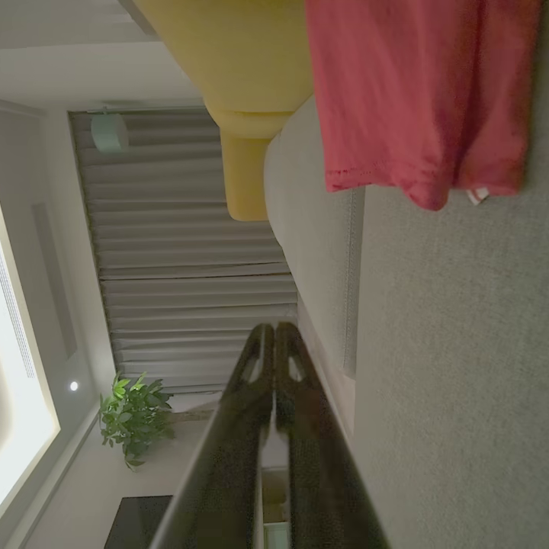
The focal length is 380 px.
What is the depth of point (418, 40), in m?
0.163
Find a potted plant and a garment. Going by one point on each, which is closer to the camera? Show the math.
Potted plant: pixel (134, 416), depth ≈ 333.7 cm
Garment: pixel (409, 91), depth ≈ 18.0 cm
Comparison: 18.0 < 333.7
Closer to the camera: garment
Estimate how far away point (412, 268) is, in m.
0.248
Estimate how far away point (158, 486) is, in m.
3.071
